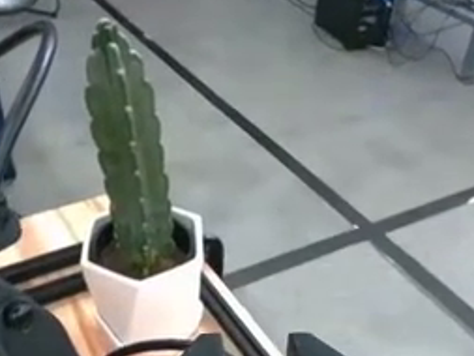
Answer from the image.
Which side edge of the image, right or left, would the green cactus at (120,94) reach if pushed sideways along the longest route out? right
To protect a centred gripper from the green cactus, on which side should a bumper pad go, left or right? left
